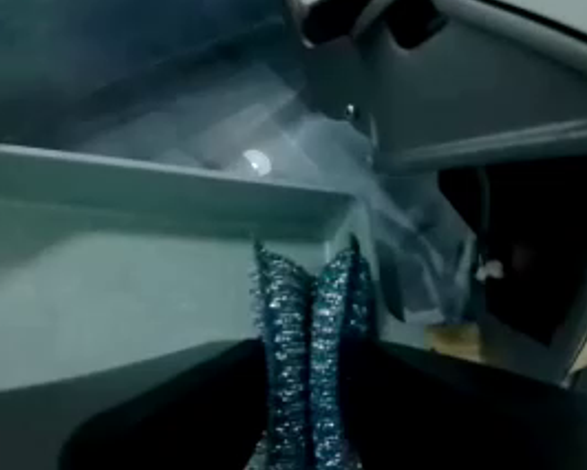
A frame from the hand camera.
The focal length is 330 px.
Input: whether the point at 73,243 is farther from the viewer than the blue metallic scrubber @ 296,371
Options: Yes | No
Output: Yes
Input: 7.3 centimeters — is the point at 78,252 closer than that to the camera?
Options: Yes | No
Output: No
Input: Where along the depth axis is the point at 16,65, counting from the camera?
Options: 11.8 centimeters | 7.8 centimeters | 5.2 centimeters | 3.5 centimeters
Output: 11.8 centimeters
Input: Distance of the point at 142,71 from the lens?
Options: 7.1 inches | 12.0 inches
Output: 7.1 inches
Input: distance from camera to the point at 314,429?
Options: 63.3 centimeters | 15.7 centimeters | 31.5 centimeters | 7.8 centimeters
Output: 7.8 centimeters
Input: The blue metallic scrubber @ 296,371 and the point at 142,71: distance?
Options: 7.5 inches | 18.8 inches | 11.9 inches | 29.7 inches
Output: 7.5 inches
